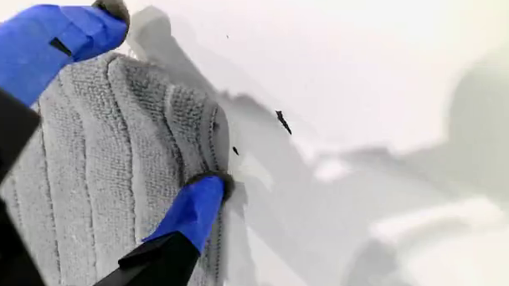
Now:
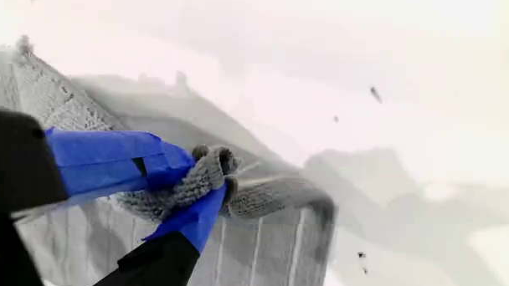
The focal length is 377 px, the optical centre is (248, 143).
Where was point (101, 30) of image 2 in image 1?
out of view
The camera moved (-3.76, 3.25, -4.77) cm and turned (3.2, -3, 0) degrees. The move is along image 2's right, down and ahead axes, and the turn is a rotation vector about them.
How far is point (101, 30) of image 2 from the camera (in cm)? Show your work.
Match in image 1: out of view, so can't triangulate
Depth by eye ≈ 22.1 cm
